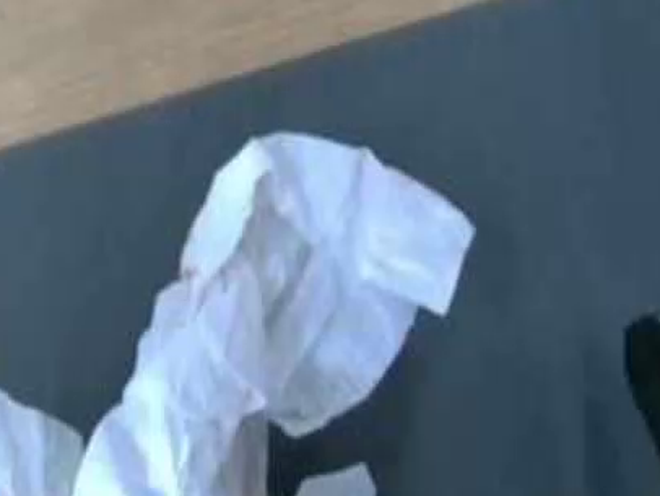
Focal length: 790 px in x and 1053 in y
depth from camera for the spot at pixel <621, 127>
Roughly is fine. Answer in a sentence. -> Relative to the camera, the spot at pixel <621, 127> sits at a depth of 17 centimetres.
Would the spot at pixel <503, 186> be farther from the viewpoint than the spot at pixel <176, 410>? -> Yes.
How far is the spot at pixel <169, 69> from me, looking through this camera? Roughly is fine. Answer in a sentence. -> The distance between the camera and the spot at pixel <169, 69> comes out to 19 centimetres.
